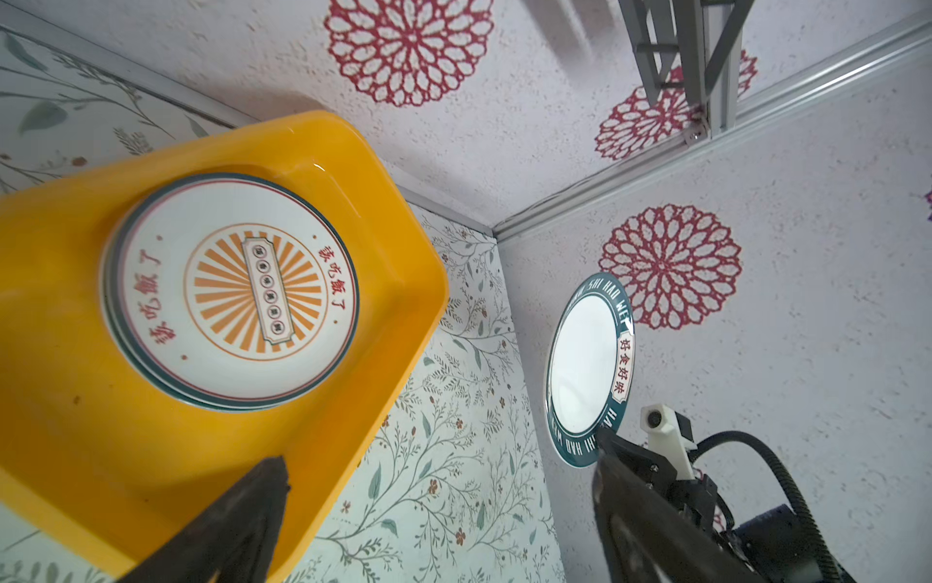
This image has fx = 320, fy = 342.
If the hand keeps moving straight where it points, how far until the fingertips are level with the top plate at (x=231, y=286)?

Approximately 6.9 in

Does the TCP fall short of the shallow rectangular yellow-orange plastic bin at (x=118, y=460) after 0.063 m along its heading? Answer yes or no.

Yes

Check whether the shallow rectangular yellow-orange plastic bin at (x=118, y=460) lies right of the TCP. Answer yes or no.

No

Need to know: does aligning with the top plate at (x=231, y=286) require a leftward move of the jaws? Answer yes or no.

Yes

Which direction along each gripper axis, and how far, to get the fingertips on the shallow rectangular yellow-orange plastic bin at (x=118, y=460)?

Left 8.2 in / down 4.0 in / forward 3.3 in

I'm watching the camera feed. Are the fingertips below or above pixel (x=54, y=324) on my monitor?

Below

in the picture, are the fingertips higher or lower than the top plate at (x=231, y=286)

Lower

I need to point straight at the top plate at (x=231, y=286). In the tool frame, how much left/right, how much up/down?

Left 6.4 in / down 1.1 in

